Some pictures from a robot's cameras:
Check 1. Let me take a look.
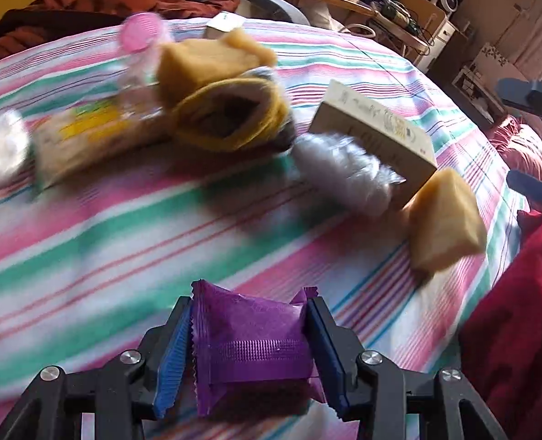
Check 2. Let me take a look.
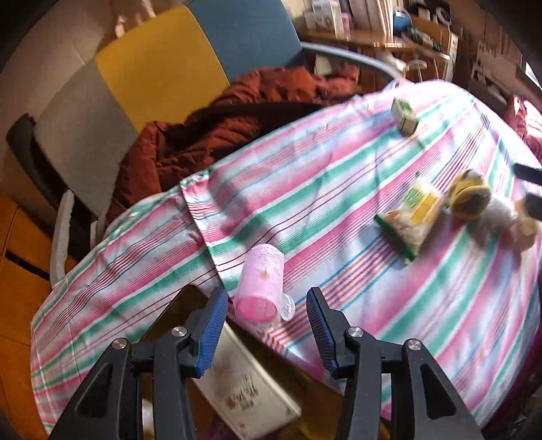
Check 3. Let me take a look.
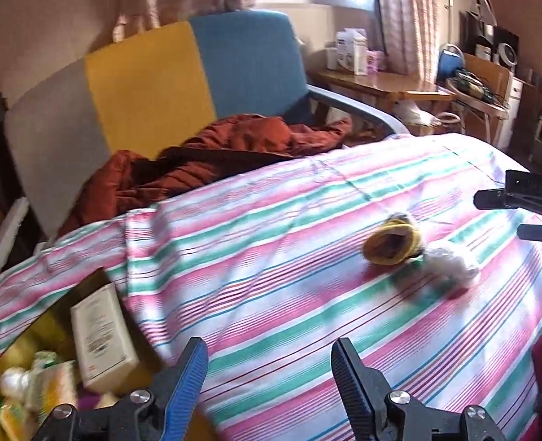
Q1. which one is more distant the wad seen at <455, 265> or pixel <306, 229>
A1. pixel <306, 229>

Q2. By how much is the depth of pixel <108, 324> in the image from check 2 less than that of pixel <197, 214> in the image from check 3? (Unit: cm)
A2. 18.2

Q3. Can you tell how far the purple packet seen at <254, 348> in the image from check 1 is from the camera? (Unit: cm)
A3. 9.8

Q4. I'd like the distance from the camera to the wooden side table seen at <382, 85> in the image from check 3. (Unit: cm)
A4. 97.0

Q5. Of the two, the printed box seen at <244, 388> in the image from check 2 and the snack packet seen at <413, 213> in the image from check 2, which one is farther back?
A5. snack packet

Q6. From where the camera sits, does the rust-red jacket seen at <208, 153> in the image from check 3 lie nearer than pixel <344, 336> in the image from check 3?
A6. Nope

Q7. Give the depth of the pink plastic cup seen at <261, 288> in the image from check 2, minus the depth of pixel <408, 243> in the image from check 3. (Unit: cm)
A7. -12.6

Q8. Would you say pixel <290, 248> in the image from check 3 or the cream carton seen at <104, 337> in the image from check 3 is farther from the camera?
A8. pixel <290, 248> in the image from check 3

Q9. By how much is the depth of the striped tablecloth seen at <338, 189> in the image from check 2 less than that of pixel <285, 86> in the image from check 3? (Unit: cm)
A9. 72.1

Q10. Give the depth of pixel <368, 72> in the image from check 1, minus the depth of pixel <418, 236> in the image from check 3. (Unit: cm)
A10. 11.1

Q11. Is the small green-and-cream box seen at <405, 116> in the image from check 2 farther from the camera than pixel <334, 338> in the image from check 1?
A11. Yep

